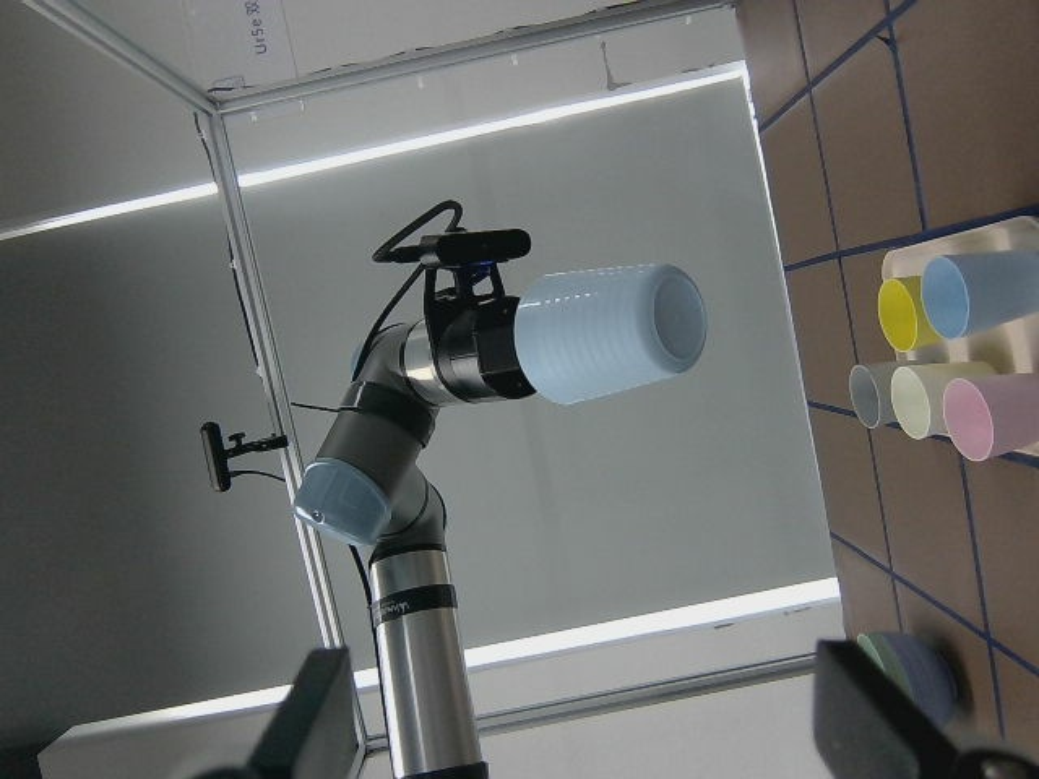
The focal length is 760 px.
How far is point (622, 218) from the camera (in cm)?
233.6
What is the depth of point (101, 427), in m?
2.45
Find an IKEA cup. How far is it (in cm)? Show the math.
Pixel: (991, 409)
Edges: (990, 377), (993, 455)
Size in the image = √((993 - 990)² + (455 - 377)²) = 78 px
True size ≈ 6.8 cm
Depth = focal length × true size / size in the image = 760 × 6.8 / 78 = 66.3 cm
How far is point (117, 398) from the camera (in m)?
2.43
